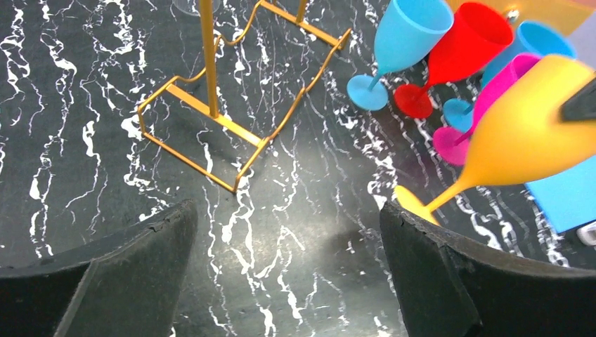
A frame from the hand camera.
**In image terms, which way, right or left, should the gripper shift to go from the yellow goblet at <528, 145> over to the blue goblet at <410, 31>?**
left

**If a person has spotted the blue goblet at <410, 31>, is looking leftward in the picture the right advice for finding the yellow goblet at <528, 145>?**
no

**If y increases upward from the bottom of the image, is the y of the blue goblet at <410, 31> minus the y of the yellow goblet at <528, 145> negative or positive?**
positive

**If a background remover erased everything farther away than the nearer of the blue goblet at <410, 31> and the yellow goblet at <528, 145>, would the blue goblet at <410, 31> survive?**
no

